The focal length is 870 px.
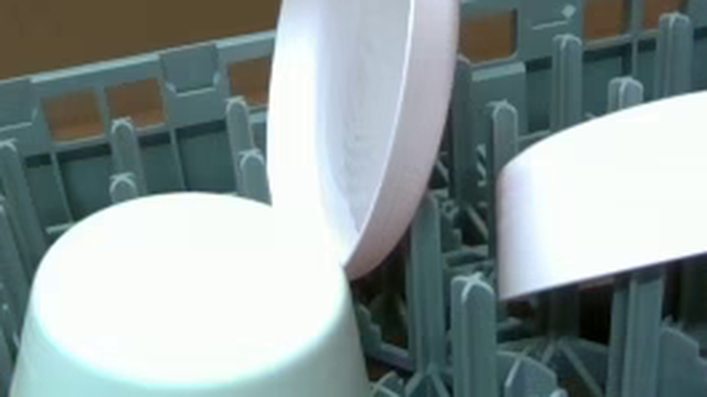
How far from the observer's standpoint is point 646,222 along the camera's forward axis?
26.2 cm

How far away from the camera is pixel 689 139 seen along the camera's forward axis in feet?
0.881

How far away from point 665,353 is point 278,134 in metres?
0.192

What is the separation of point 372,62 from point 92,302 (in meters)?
0.180

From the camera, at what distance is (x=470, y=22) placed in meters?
0.463

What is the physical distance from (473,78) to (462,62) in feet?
0.045

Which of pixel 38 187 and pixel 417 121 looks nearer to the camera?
pixel 417 121

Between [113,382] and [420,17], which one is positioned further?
[420,17]

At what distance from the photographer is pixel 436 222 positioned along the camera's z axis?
1.013ft

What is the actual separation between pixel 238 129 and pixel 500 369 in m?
0.187

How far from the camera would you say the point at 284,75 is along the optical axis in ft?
1.390

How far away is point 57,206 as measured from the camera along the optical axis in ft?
1.471

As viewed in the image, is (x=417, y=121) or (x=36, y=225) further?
(x=36, y=225)

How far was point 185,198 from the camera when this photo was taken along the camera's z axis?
303 mm

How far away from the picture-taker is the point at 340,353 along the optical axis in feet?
0.854

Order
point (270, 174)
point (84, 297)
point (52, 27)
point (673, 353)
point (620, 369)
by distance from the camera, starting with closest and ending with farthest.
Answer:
point (84, 297), point (620, 369), point (673, 353), point (270, 174), point (52, 27)

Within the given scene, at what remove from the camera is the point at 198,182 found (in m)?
0.464

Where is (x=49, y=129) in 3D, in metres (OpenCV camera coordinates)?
(-0.156, -0.035, 0.427)

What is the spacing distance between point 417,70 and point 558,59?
0.227 meters

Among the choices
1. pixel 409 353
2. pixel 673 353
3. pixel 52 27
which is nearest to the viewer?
pixel 673 353

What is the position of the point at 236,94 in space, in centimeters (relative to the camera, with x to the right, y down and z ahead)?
(-6.2, -5.5, 45.0)

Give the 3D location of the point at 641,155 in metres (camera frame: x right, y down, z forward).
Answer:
(0.083, -0.013, 0.270)

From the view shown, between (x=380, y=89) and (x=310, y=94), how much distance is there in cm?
5.9
